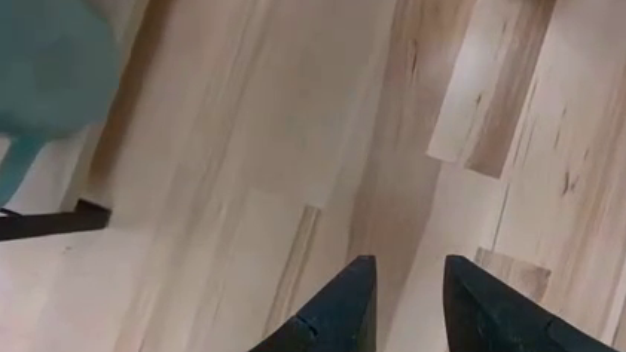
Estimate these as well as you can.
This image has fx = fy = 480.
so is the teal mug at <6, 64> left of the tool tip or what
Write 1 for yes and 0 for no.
1

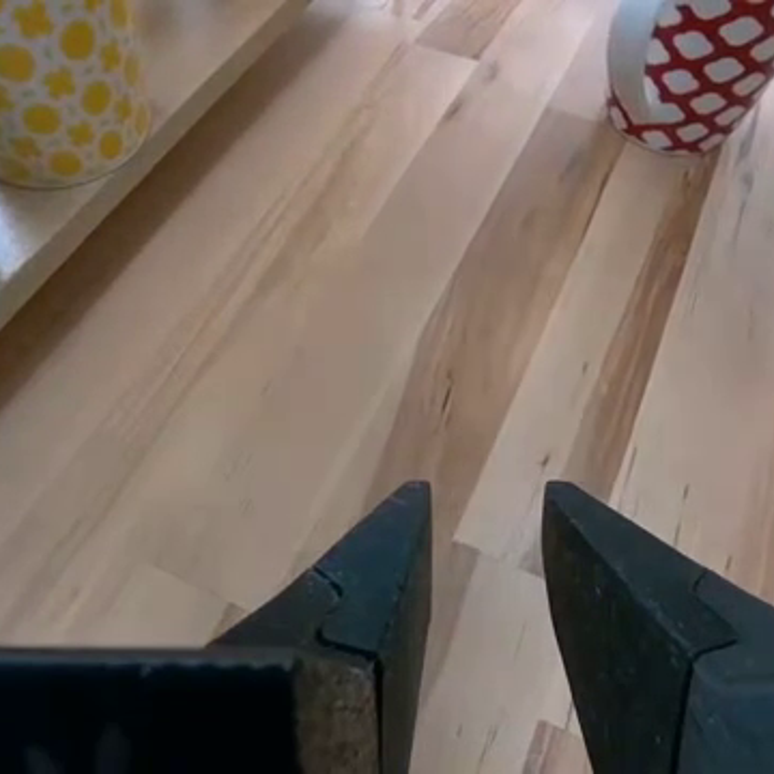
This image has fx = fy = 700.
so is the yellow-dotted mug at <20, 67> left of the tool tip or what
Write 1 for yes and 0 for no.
1

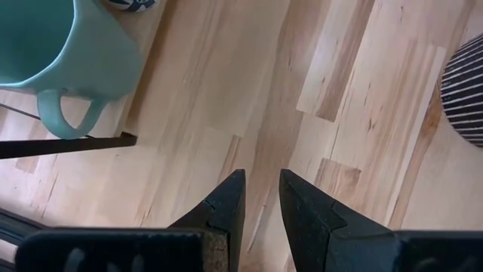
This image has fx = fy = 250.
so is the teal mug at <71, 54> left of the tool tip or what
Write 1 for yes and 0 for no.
1

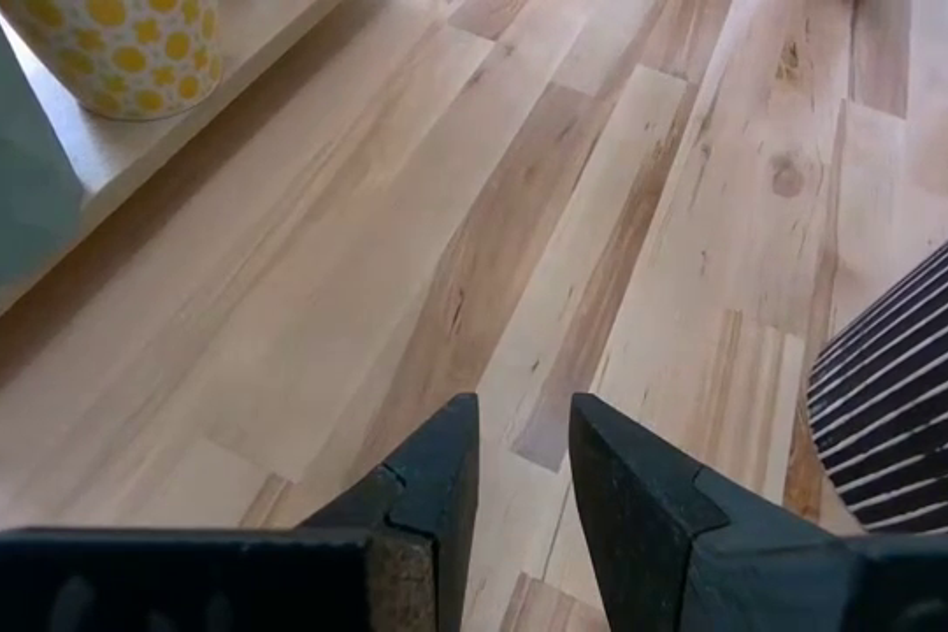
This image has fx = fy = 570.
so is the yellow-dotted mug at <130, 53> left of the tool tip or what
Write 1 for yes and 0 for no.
1

